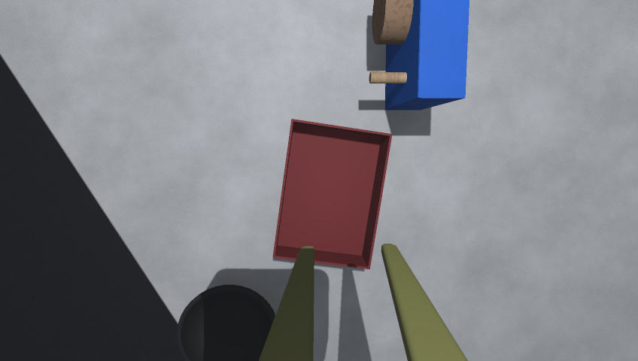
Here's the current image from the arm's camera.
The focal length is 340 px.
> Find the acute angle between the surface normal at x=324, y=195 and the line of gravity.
0°
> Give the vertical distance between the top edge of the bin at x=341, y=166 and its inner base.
2.7 cm
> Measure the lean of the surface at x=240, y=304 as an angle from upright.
90°
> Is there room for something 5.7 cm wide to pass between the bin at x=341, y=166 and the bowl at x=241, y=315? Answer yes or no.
no
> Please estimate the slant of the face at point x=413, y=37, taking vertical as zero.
0°
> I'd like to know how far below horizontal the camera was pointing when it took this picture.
83°
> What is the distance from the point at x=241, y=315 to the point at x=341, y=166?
15.2 cm
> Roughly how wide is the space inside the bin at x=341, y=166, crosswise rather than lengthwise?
7.3 cm
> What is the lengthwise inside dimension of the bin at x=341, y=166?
10.3 cm
